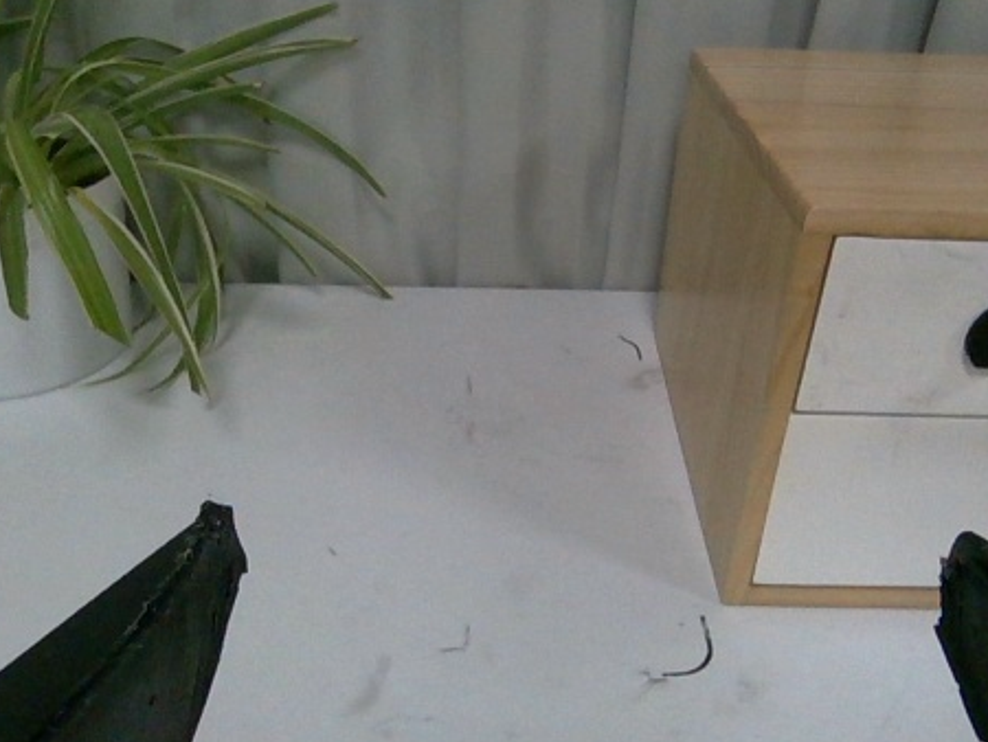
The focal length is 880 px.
1. What depth does the camera see the drawer at (901, 299) at in inches? A rough figure will do.
13
2. how much to nudge the hand left or right for the drawer at (901, 299)
Answer in inches. A rough figure will do. Positive means right.
6
